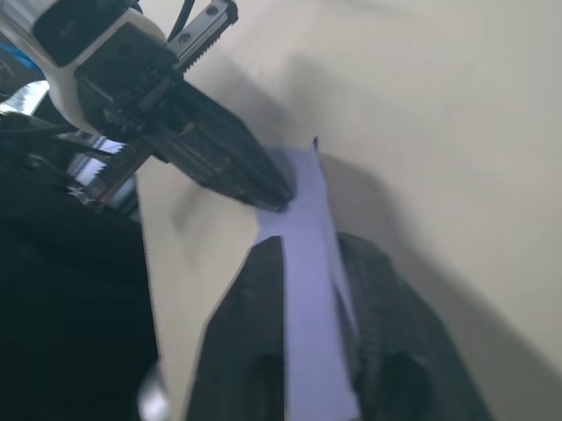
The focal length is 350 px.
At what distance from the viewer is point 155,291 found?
0.184 metres

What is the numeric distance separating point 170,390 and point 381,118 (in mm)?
146

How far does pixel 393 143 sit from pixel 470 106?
0.094 ft

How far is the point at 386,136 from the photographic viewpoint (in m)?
0.137

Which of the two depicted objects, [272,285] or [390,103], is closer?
[272,285]

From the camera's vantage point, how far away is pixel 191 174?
5.86 inches

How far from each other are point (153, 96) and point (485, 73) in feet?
0.422

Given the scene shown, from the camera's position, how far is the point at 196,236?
0.611 feet

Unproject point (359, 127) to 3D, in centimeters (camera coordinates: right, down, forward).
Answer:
(3.3, -3.5, 14.7)

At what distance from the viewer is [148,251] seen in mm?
204

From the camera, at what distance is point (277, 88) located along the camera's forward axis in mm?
197

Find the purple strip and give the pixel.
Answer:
(308, 292)

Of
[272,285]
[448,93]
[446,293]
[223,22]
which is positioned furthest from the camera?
[223,22]

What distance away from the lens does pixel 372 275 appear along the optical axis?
0.075 meters

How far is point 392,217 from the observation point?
0.122 m

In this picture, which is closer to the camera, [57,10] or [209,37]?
[57,10]

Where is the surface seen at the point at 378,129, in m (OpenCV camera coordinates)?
(0.039, -0.032, 0.141)

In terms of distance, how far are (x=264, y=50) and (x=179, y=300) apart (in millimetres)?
159
